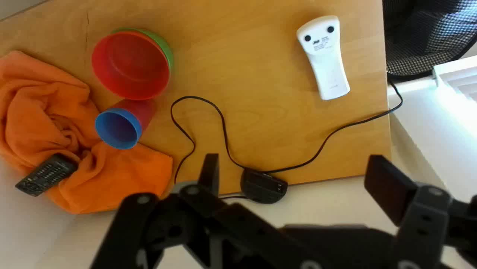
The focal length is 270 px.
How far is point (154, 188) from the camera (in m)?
0.632
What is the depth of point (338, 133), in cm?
52.8
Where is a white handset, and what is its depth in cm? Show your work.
Pixel: (328, 63)
Endpoints: (315, 18), (335, 98)
Span in the image = √((335 − 315)² + (98 − 18)²) = 82 px
Real span ≈ 13.6 cm
Distance = focal length × real span / span in the image = 270 × 13.6 / 82 = 44.8 cm
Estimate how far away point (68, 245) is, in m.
0.677
